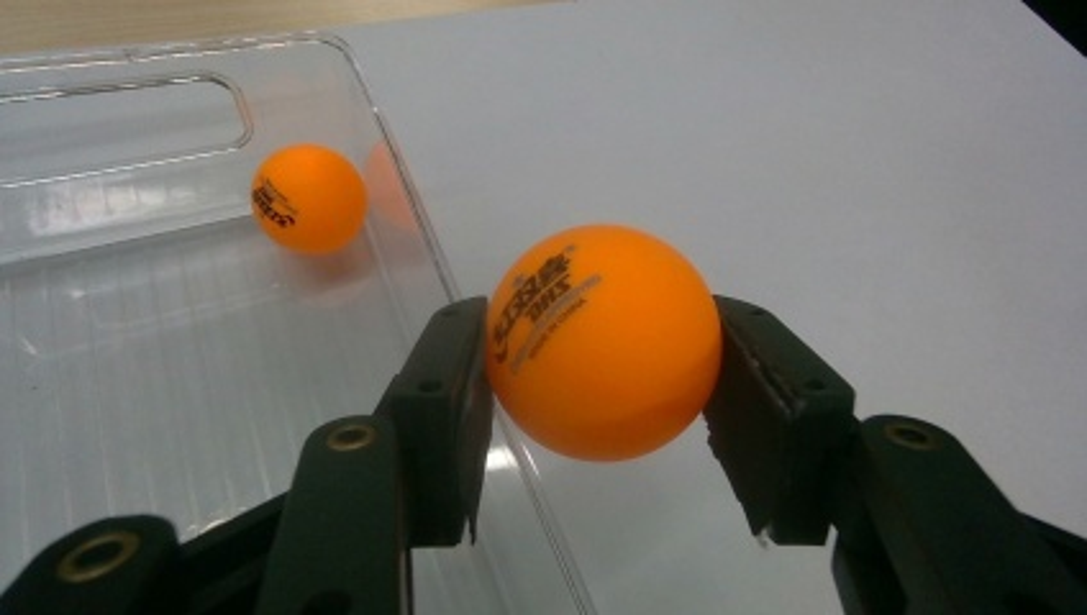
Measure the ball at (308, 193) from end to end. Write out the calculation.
Physical size: about 3.7 cm
Edges: (308, 144), (308, 252)
Size in pixels = 252 - 144 = 108 px
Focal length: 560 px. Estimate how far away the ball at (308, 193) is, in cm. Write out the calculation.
Distance = focal length * physical size / size in pixels = 560 * 3.7 / 108 = 19.2 cm
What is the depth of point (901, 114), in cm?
35.2
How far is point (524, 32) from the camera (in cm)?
31.5
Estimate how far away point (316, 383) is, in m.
0.20
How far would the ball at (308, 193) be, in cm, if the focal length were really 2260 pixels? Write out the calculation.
Distance = focal length * physical size / size in pixels = 2260 * 3.7 / 108 = 77.4 cm
